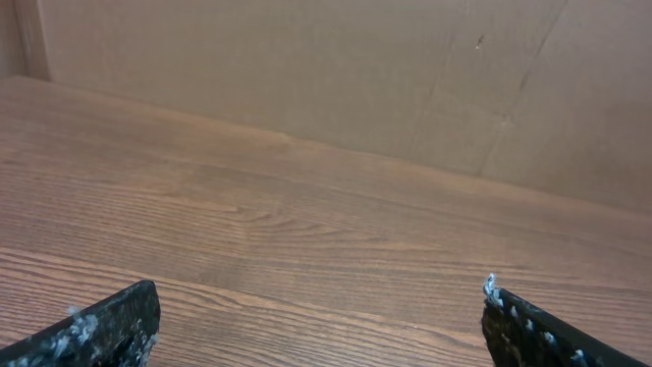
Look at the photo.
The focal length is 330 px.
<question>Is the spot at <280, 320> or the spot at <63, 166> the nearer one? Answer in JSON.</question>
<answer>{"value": "spot at <280, 320>"}</answer>
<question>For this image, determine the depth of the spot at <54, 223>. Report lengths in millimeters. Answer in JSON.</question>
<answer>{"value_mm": 322}</answer>
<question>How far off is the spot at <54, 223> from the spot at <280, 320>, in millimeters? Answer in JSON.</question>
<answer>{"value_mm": 244}</answer>
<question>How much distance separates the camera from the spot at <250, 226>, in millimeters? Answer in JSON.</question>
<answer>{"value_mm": 377}</answer>
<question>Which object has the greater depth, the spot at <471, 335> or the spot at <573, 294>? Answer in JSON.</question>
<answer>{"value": "spot at <573, 294>"}</answer>
